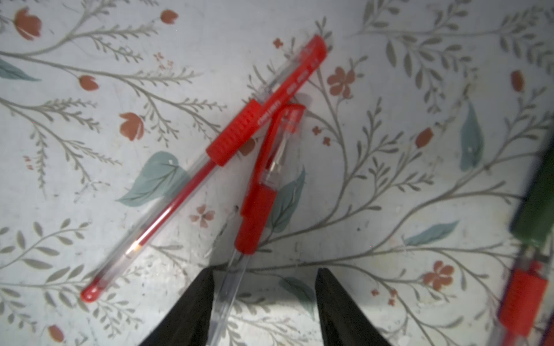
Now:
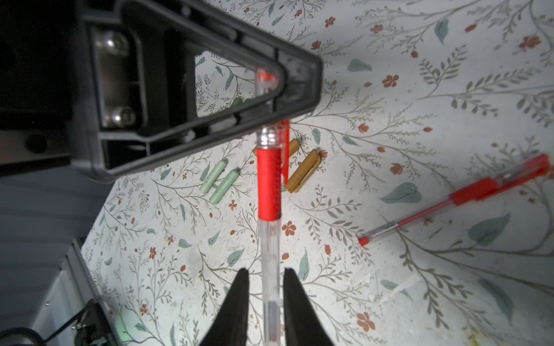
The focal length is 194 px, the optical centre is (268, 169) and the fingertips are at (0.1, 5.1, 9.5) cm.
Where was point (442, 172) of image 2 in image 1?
[210, 117]
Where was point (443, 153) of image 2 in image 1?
[206, 74]
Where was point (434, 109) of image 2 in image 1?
out of view
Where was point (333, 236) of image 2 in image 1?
[58, 304]
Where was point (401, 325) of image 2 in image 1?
out of view
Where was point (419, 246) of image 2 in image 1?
[202, 265]
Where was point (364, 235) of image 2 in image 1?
[96, 279]
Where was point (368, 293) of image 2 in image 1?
out of view
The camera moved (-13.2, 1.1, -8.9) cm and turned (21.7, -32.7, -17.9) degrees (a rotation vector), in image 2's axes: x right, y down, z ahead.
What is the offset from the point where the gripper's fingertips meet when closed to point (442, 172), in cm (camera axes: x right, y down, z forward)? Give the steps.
Match in image 1: (210, 117)
Lens distortion: small
Corrected for the turn = (210, 117) rotated by (-21.7, 32.7, 17.9) degrees = (330, 195)
Parallax in x = 330 - 442 = -112 px
Pixels from centre = 330 - 268 = 62 px
Depth = (focal length * move right - pixels from centre * move ahead) / parallax = (194 * (-13.2) - 62 * (-8.9)) / (-112) = (-2560.8 - (-551.8)) / (-112) = -2009 / (-112) = 17.9 cm
Right of the camera = (x - centre x) * depth / focal length = (442 - 268) * 17.9 / 194 = 16.1 cm
Down from the camera = (y - centre y) * depth / focal length = (172 - 169) * 17.9 / 194 = 0.3 cm
Offset = (right, down, depth) - fingertips = (16.1, 0.3, 17.9) - (0.1, 5.1, 9.5) = (16.0, -4.8, 8.4) cm
Would the fingertips close on that exact spot? no
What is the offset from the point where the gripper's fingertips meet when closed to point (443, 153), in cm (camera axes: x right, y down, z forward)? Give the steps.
Match in image 1: (206, 74)
Lens distortion: small
Corrected for the turn = (206, 74) rotated by (-21.7, 32.7, 17.9) degrees = (339, 158)
Parallax in x = 339 - 443 = -104 px
Pixels from centre = 339 - 268 = 71 px
Depth = (focal length * move right - pixels from centre * move ahead) / parallax = (194 * (-13.2) - 71 * (-8.9)) / (-104) = (-2560.8 - (-631.9)) / (-104) = -1928.9 / (-104) = 18.5 cm
Right of the camera = (x - centre x) * depth / focal length = (443 - 268) * 18.5 / 194 = 16.7 cm
Down from the camera = (y - centre y) * depth / focal length = (153 - 169) * 18.5 / 194 = -1.5 cm
Offset = (right, down, depth) - fingertips = (16.7, -1.5, 18.5) - (0.1, 5.1, 9.5) = (16.6, -6.6, 9.0) cm
Would the fingertips close on that exact spot? no
